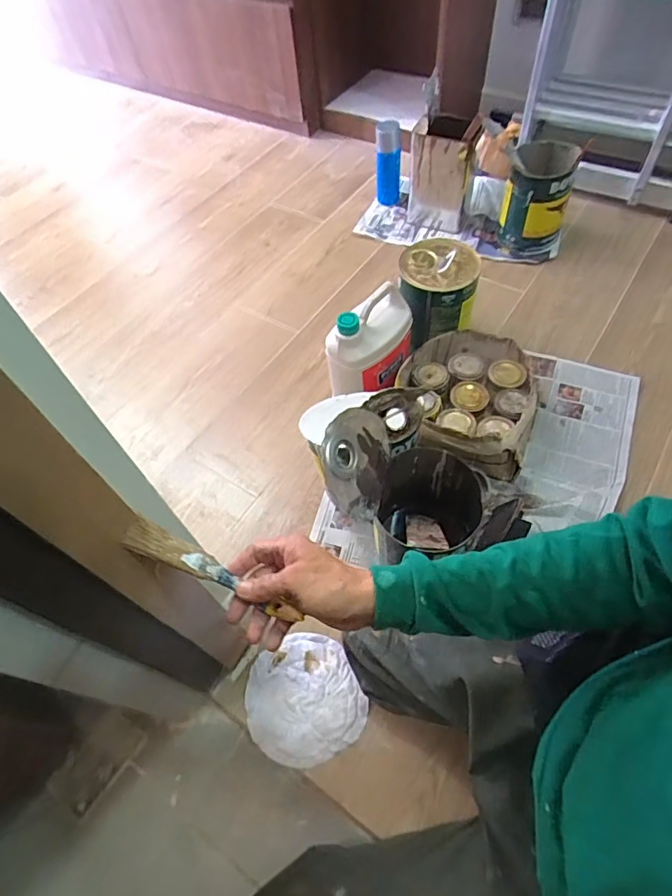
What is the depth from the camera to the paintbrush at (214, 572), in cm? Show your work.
Edges: (126, 530), (303, 617)
Actual size across the line of sight ≈ 18.0 cm
Size in the image = √((303 − 126)² + (617 − 530)²) = 197 px
Focal length ≈ 500 px
Depth = focal length × actual size / size in the image = 500 × 18.0 / 197 = 45.7 cm
